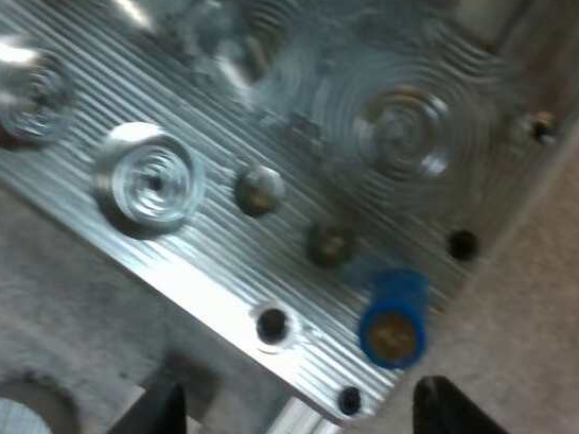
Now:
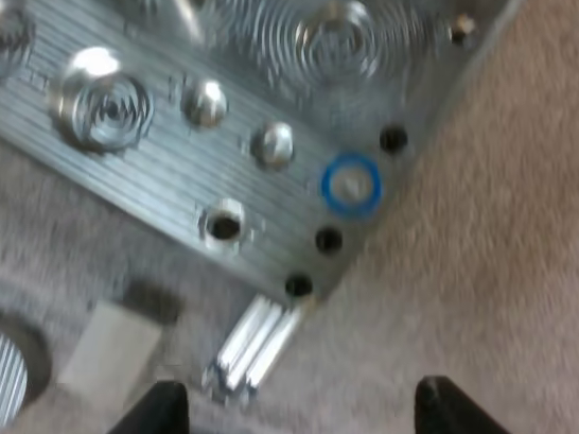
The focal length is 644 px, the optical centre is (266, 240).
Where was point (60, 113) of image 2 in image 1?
[104, 186]
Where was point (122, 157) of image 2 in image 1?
[166, 240]
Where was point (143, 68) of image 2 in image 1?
[193, 145]
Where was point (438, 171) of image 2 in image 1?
[503, 260]
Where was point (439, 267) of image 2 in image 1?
[497, 364]
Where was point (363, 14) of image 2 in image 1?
[434, 100]
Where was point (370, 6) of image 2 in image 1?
[442, 92]
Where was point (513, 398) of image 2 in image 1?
out of view
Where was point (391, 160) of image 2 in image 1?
[457, 263]
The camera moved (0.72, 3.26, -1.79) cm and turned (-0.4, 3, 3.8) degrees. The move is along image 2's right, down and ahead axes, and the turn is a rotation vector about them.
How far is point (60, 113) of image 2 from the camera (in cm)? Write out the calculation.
Same point in image 1: (104, 186)
Lens distortion: small
Without the rotation = (104, 186) rotated by (0.4, -3, -3.8) degrees = (64, 193)
Parallax in y = 193 - 113 = 80 px
Pixels from centre = 193 - 240 = -47 px
Depth = (focal length * move down - pixels from centre * move ahead) / parallax = (644 * 3.26 - (-47) * (-1.79)) / 80 = (2099.44 - 84.13) / 80 = 2015.31 / 80 = 25.2 cm
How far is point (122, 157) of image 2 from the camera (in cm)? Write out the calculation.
Same point in image 1: (166, 240)
Lens distortion: small
Without the rotation = (166, 240) rotated by (0.4, -3, -3.8) degrees = (131, 243)
Parallax in y = 243 - 157 = 86 px
Pixels from centre = 243 - 240 = 3 px
Depth = (focal length * move down - pixels from centre * move ahead) / parallax = (644 * 3.26 - 3 * (-1.79)) / 86 = (2099.44 - (-5.37)) / 86 = 2104.81 / 86 = 24.5 cm
